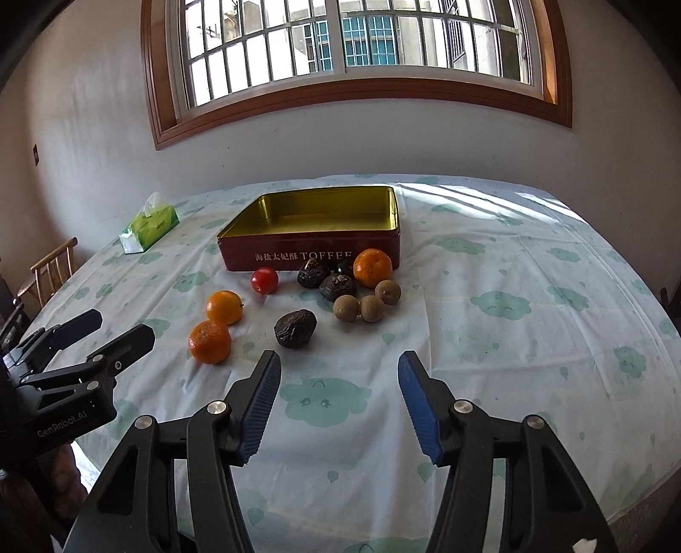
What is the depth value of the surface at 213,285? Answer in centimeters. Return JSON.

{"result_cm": 31.6}

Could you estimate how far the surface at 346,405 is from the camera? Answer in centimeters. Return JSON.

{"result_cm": 17.7}

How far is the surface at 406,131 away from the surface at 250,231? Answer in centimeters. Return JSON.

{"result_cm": 55.5}

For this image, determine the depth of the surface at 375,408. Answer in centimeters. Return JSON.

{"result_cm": 17.1}

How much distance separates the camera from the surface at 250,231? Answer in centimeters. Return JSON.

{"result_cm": 41.0}

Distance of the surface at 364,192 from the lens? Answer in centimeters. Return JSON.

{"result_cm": 42.5}

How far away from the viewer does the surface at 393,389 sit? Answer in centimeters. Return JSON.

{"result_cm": 18.2}

